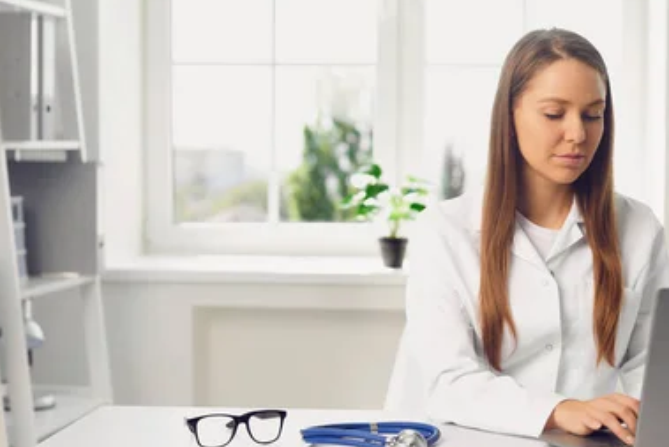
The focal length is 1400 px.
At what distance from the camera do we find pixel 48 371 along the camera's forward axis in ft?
13.1

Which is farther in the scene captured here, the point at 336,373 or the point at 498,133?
the point at 336,373

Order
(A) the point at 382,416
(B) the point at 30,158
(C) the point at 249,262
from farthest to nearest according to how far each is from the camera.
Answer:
(C) the point at 249,262
(B) the point at 30,158
(A) the point at 382,416

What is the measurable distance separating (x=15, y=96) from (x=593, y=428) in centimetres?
187

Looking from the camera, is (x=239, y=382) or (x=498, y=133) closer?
(x=498, y=133)

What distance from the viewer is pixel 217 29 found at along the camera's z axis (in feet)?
14.1

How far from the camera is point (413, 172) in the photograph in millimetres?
4250

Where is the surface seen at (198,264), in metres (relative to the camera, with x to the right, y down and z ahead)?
(-0.40, 0.12, 4.09)

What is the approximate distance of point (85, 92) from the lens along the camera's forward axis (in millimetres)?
3946

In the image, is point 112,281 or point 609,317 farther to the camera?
point 112,281

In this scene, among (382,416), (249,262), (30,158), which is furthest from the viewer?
(249,262)

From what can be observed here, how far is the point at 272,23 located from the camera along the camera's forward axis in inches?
168

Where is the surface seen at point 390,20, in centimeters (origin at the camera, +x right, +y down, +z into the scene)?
(17, -61, 422)

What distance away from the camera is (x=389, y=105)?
4.23 meters

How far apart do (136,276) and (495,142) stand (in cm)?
194

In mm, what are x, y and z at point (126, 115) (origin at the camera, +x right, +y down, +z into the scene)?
(-618, -319, 4164)

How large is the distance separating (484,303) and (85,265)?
67.3 inches

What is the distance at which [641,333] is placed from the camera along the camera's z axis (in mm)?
2224

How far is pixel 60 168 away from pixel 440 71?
1250 millimetres

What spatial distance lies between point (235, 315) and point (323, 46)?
2.90ft

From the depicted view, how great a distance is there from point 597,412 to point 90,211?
2002 mm

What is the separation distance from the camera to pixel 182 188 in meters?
4.34

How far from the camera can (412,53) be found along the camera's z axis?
422 centimetres
